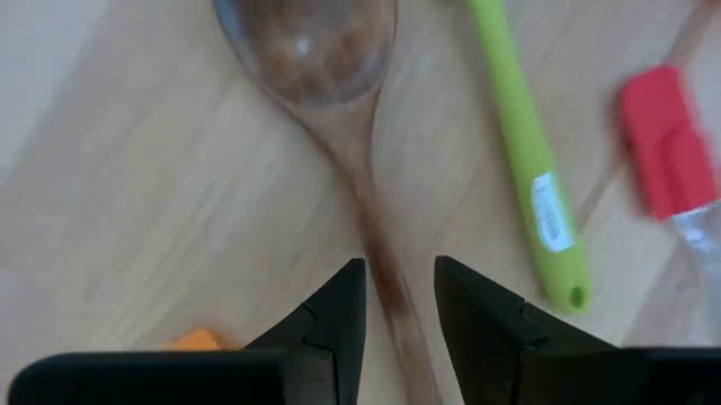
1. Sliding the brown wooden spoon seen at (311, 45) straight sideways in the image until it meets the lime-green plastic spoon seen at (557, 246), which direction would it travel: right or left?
Right
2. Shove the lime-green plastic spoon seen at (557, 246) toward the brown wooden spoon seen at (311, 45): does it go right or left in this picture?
Left
